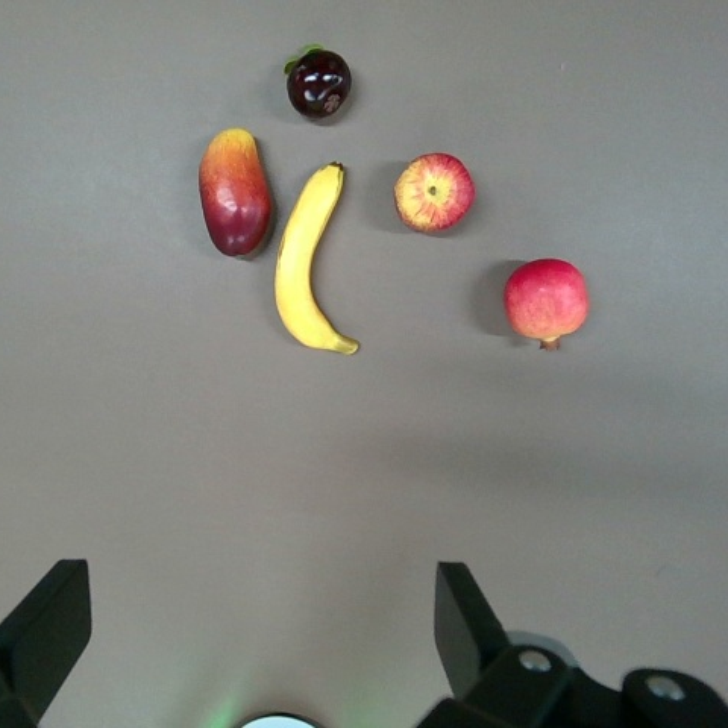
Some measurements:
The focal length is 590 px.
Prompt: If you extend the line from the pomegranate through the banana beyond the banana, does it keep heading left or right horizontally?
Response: Left

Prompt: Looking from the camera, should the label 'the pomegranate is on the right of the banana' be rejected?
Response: No

